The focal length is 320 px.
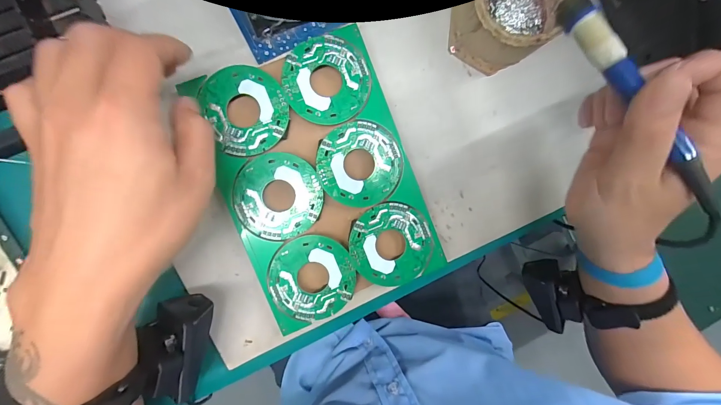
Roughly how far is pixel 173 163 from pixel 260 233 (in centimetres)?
10.1

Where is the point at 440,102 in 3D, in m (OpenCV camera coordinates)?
(0.070, -0.088, 0.279)

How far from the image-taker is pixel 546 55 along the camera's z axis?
0.28m

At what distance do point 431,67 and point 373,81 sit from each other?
58mm

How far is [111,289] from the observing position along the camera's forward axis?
147mm

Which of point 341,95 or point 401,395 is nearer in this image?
point 341,95

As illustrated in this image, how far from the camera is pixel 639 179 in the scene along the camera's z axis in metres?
0.18

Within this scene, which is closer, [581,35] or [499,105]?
[581,35]

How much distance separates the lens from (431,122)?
0.28 metres

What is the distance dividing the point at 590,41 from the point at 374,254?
0.20 meters

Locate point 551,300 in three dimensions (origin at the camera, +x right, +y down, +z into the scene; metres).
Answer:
(0.174, 0.089, 0.289)

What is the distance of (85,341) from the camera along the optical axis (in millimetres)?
147

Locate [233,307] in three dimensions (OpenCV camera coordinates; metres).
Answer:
(-0.106, 0.088, 0.267)

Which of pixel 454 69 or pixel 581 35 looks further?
pixel 454 69

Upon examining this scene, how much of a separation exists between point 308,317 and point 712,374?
1.120 feet

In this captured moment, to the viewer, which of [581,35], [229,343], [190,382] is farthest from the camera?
[229,343]

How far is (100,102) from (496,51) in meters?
0.27

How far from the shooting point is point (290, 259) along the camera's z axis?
0.26 meters

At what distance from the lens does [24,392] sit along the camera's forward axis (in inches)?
5.87

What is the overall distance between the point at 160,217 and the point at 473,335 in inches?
16.71

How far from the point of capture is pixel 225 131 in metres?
0.25

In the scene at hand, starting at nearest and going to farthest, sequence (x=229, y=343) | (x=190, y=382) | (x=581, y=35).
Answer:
(x=581, y=35)
(x=190, y=382)
(x=229, y=343)

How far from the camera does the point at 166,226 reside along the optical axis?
16.2cm
